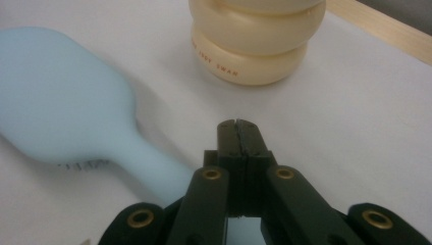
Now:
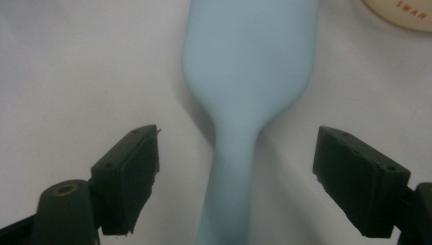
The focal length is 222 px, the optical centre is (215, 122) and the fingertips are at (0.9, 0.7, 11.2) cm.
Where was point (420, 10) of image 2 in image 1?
[231, 70]
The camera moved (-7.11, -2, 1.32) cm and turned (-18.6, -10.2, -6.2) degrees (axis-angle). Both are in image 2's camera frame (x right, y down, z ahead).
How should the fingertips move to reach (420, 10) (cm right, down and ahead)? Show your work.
Match in image 1: (231, 70)
Lens distortion: small
With the camera's turn undone = (231, 70) rotated by (18.6, 10.2, 6.2) degrees = (288, -14)
Disparity in x = 288 − 420 = -132 px
Pixels from centre = 288 − 215 = 73 px
Depth = (focal length × move right − pixels from centre × move ahead) ÷ disparity = (222 × (-7.11) − 73 × 1.32) ÷ (-132) = (-1578.42 − 96.36) ÷ (-132) = -1674.78 ÷ (-132) = 12.7 cm
Right of the camera = (x − centre x) × depth ÷ focal length = (420 − 215) × 12.7 ÷ 222 = 11.7 cm
Down from the camera = (y − centre y) × depth ÷ focal length = (10 − 122) × 12.7 ÷ 222 = -6.4 cm
Offset = (right, down, depth) − fingertips = (11.7, -6.4, 12.7) − (0.9, 0.7, 11.2) = (10.8, -7.1, 1.5) cm
Between the fingers? no
